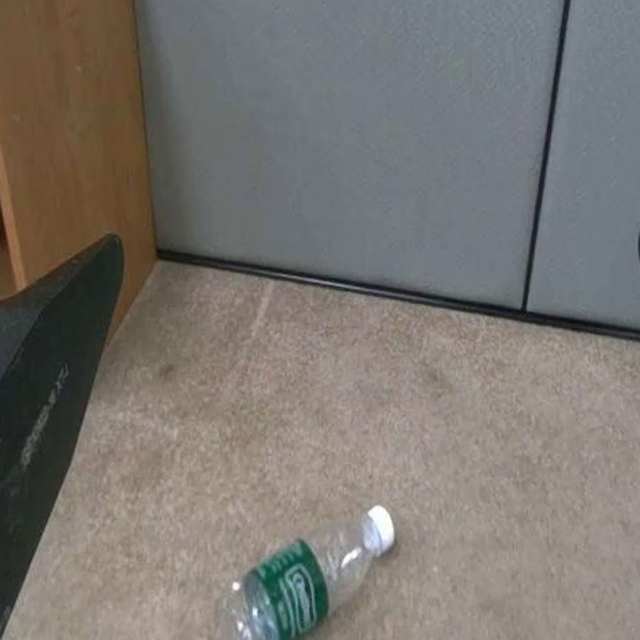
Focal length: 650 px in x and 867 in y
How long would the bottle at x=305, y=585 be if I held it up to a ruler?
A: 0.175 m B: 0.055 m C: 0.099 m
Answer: A: 0.175 m
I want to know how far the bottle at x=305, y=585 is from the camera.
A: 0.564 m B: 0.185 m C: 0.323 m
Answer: A: 0.564 m
